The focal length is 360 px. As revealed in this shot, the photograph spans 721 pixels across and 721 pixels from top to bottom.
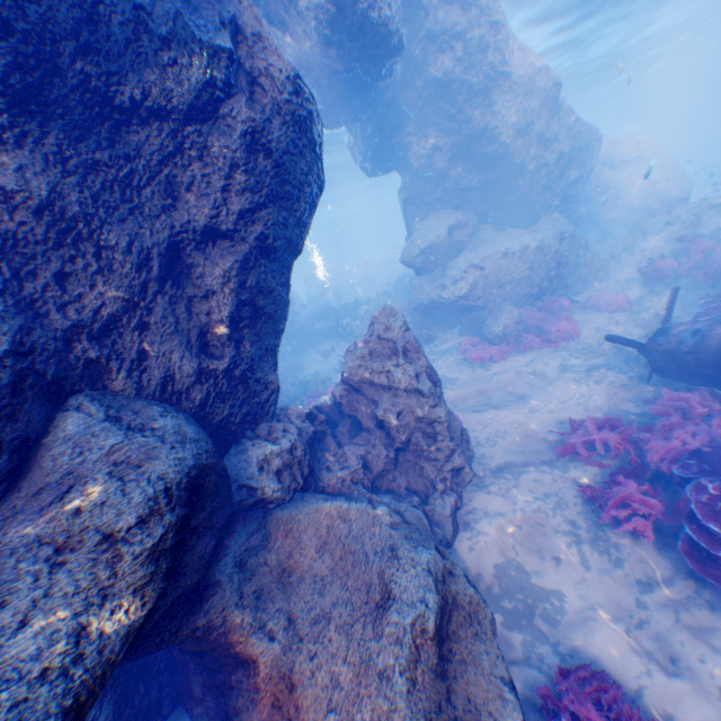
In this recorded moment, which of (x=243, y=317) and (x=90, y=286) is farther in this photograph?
(x=243, y=317)

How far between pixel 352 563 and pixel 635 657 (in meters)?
4.06

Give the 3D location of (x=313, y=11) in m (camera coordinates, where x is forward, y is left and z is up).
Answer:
(8.40, 1.09, 8.12)

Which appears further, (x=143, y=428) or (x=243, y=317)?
(x=243, y=317)

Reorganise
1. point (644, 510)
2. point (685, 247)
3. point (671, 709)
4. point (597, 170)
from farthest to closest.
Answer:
point (597, 170) → point (685, 247) → point (644, 510) → point (671, 709)

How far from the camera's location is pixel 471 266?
46.5 ft

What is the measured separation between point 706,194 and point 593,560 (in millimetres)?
40182

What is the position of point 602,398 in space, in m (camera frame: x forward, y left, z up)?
(9.62, -6.45, -1.01)

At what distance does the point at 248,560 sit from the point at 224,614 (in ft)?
2.24

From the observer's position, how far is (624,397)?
9.37 meters

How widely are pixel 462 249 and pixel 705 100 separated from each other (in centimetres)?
4131

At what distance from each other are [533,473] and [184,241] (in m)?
7.95

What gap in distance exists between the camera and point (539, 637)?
5.28 meters

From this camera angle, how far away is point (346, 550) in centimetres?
511

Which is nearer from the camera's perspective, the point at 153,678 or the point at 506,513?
the point at 153,678

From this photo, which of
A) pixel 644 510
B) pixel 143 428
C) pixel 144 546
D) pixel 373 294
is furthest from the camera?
pixel 373 294

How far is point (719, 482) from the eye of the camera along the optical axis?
5508 millimetres

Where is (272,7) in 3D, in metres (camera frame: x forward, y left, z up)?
(8.71, 2.14, 8.53)

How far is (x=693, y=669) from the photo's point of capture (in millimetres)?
4652

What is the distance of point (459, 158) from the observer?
49.5 ft

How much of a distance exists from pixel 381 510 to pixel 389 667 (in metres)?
2.04

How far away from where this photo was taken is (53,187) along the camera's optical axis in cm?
381

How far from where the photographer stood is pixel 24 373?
3307 mm
